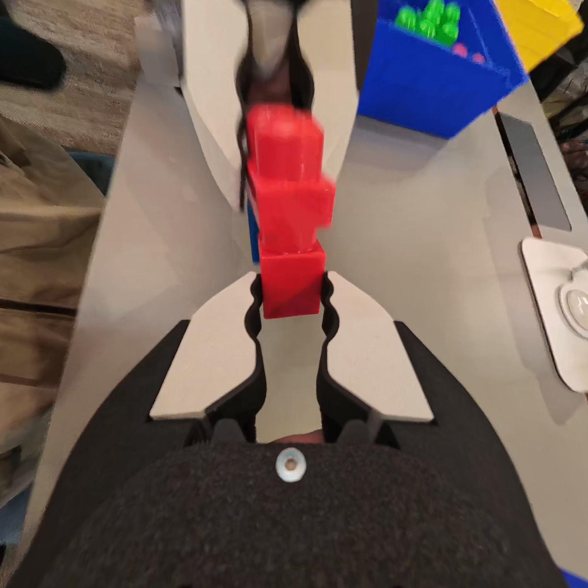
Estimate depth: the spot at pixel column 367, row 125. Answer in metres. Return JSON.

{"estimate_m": 0.358}

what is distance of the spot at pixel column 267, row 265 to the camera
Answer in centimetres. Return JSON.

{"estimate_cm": 11.6}

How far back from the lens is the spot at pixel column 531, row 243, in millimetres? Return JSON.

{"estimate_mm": 384}

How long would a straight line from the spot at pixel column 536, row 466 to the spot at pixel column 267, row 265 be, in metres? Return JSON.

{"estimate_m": 0.381}

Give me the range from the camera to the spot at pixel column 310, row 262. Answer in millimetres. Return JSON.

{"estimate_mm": 119}

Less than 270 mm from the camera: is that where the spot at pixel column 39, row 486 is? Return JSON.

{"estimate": true}

